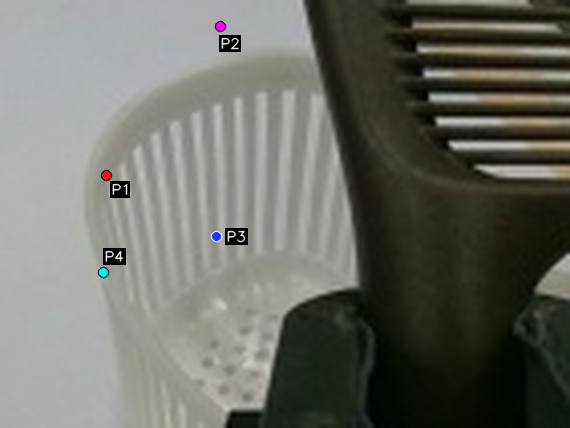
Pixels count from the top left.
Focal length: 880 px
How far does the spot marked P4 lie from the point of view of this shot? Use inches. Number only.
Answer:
8.1
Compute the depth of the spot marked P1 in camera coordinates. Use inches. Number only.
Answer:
9.0
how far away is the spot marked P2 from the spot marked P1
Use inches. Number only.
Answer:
8.0
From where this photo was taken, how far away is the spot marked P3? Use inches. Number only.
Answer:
11.2
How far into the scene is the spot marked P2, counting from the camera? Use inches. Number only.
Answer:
16.4
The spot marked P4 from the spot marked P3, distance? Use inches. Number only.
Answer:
3.3
